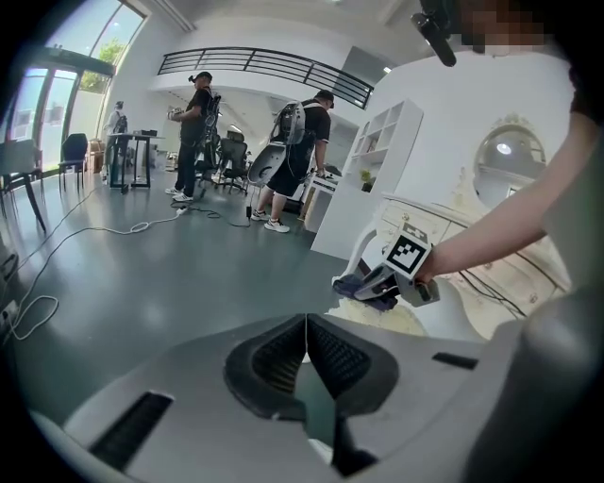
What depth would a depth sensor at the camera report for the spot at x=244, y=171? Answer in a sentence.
Its depth is about 251 cm.
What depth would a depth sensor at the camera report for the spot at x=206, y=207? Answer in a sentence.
Its depth is about 155 cm.
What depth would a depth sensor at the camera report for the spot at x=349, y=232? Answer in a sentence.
Its depth is about 145 cm.
